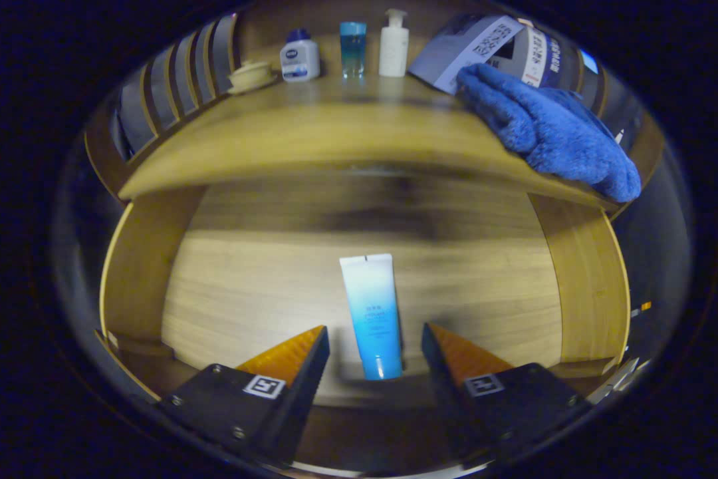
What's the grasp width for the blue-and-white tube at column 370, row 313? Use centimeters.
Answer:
Best guess: 3.6 centimeters.
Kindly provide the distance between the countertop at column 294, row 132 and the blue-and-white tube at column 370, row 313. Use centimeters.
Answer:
Best guess: 16.8 centimeters.
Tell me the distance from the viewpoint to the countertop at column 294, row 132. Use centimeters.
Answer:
Roughly 13.1 centimeters.
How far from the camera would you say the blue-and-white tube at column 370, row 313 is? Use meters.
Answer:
Roughly 0.161 meters.
